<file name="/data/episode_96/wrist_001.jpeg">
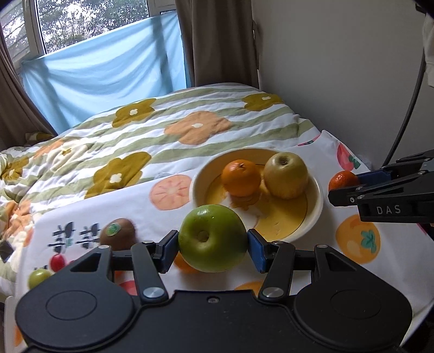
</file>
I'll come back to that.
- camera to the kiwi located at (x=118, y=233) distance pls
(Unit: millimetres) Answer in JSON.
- {"answer_mm": 255}
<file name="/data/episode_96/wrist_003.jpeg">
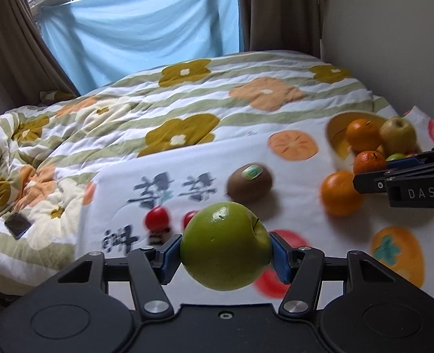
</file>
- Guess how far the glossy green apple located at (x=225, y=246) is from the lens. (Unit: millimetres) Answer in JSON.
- {"answer_mm": 113}
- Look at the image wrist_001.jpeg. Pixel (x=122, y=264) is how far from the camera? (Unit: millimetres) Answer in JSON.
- {"answer_mm": 91}
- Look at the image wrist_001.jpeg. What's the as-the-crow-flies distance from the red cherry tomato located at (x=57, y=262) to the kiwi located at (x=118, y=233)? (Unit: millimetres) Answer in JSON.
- {"answer_mm": 131}
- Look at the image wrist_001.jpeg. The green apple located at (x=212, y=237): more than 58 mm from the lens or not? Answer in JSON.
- {"answer": true}
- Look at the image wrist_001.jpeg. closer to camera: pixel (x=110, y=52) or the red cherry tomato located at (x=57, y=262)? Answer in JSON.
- {"answer": "red cherry tomato located at (x=57, y=262)"}
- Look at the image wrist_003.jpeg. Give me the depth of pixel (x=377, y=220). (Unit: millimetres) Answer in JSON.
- {"answer_mm": 253}
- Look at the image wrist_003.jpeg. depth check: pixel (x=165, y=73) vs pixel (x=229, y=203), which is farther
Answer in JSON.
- {"answer": "pixel (x=165, y=73)"}
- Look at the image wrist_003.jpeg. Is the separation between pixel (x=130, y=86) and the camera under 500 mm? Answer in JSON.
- {"answer": false}
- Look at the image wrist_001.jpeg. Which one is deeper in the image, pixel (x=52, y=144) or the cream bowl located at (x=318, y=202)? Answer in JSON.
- {"answer": "pixel (x=52, y=144)"}
